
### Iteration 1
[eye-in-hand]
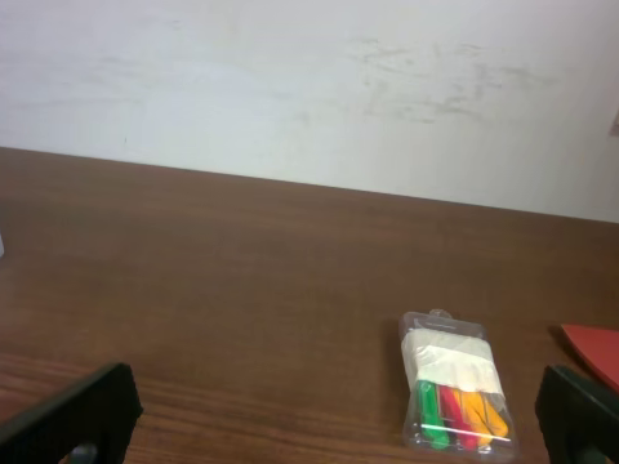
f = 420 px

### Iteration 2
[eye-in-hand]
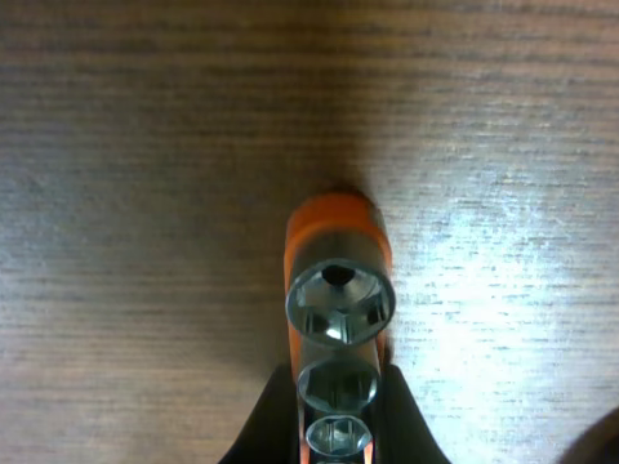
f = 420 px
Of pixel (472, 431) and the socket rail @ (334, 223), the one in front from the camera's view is the socket rail @ (334, 223).
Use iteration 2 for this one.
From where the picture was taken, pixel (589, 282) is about 0.082 m away.
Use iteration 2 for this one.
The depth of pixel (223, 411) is 0.105 m.
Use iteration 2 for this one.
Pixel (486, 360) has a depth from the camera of 0.094 m.
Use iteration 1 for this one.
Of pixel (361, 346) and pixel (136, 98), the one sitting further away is pixel (136, 98).
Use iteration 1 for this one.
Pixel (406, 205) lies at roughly 0.591 m from the camera.
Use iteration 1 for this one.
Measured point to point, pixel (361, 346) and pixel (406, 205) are 0.298 m apart.
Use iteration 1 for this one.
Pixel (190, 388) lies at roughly 0.297 m from the camera.
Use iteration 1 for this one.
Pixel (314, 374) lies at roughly 0.313 m from the camera.
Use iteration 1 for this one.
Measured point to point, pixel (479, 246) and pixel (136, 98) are 0.511 m apart.
